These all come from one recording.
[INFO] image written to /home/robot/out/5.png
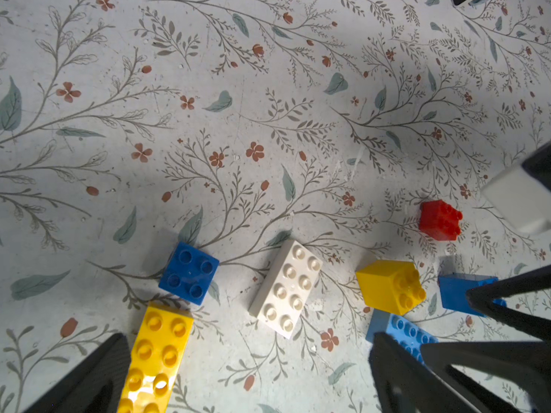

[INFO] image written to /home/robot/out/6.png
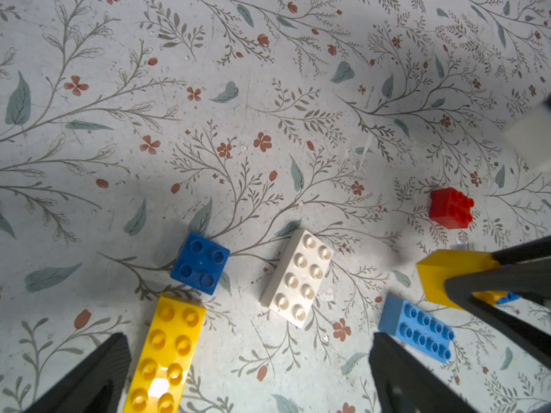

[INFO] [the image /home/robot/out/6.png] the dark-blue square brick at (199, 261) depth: 6.6 in
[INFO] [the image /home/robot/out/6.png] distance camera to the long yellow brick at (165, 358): 6.0 in
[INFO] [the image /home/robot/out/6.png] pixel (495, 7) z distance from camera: 16.1 in
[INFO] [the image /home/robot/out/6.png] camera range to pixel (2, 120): 5.6 in
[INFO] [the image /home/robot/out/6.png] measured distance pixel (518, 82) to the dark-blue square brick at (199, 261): 20.0 in
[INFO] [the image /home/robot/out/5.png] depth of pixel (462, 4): 15.2 in
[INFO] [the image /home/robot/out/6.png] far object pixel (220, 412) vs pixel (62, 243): pixel (220, 412)
